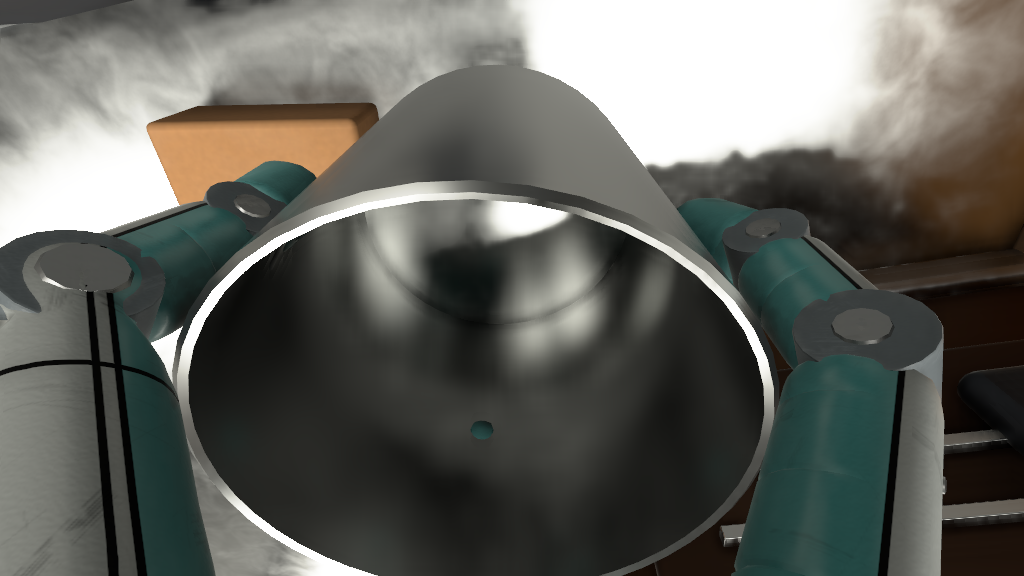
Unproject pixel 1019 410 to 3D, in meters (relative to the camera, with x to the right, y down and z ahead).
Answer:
(0.310, 0.075, 0.281)

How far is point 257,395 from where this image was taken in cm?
10.6

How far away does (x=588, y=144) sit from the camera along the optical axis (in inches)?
3.45

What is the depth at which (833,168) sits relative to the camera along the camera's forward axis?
0.42 meters

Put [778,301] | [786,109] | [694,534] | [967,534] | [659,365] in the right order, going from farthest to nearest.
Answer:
1. [786,109]
2. [967,534]
3. [659,365]
4. [694,534]
5. [778,301]

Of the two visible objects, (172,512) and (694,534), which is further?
(694,534)

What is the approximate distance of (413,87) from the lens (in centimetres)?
39.1

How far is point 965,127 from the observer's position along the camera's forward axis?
40.4 centimetres

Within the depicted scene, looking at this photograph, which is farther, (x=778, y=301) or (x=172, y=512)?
(x=778, y=301)

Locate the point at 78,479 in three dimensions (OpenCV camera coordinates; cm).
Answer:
(-4.3, 1.9, 4.6)

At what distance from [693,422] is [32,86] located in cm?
57.3

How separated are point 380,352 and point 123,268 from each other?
103 mm

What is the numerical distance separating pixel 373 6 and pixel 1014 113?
21.59 inches

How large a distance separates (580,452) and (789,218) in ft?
0.29

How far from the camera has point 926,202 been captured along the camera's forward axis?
1.449 ft

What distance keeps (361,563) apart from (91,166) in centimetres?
51.1

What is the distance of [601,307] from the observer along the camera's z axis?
185mm

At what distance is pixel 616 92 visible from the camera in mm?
391

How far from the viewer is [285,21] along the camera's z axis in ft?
1.20

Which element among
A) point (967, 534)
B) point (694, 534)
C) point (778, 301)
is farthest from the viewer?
point (967, 534)

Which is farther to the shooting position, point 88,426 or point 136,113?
point 136,113

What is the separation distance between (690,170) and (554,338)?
0.31 m

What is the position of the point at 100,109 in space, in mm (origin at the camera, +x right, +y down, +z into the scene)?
(-361, -156, 403)
